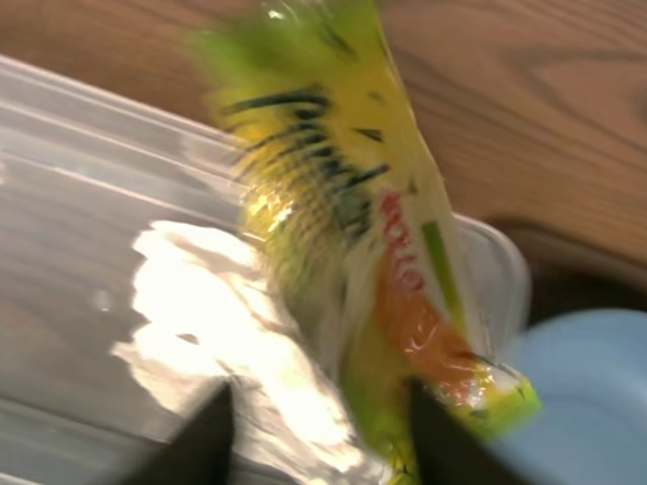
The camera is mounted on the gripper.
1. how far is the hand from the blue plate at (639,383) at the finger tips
0.222m
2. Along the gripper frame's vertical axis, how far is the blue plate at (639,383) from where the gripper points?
0.096m down
